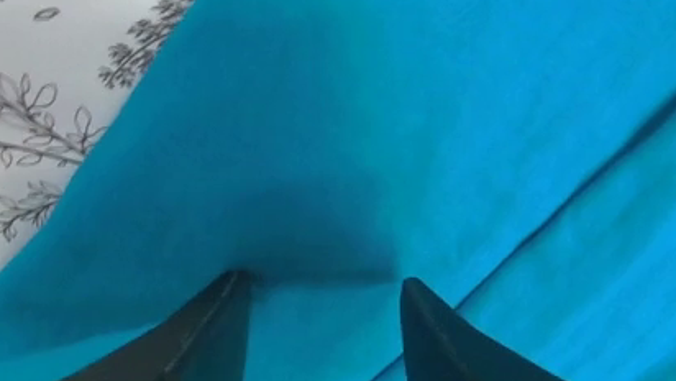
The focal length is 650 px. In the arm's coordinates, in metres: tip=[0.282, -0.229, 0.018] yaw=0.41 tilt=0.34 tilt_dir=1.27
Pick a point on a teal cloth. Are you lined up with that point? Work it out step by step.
Teal cloth: at (529, 61)
Going straight down, the gripper lands at: (316, 281)
Offset right in the image: about 0.044 m
Offset up in the image: about 0.052 m
Image right, in the arm's axes = (cos(yaw), sin(yaw)) = (cos(0.41), sin(0.41)) = (0.917, 0.399)
Image up, in the arm's axes = (-sin(yaw), cos(yaw)) = (-0.399, 0.917)
Move = offset right * image right + offset up * image up = 0.044 * (0.917, 0.399) + 0.052 * (-0.399, 0.917) = (0.020, 0.065) m
Goal = tip + move = (0.282, -0.229) + (0.020, 0.065) = (0.302, -0.164) m
Distance to move = sqrt(0.020^2 + 0.065^2) = 0.068 m
Lined up (within 0.02 m)? 0.068 >= 0.02, so no
